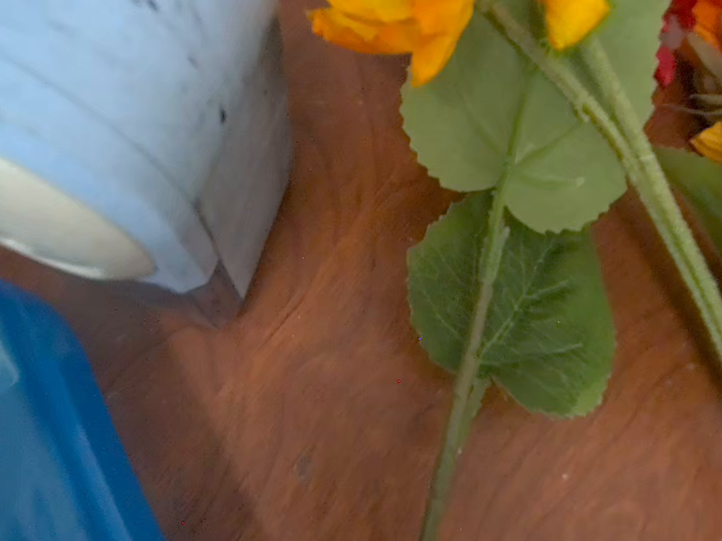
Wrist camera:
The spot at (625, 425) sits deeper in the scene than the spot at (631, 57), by 0.024 m.
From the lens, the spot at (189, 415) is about 0.132 m away.
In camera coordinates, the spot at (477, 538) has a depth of 0.127 m.
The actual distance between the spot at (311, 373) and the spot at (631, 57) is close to 0.118 m.
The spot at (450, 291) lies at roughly 0.129 m from the camera.
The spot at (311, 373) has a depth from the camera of 0.139 m.
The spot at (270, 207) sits 0.137 m from the camera.
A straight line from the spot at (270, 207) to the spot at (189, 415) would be 0.062 m long.
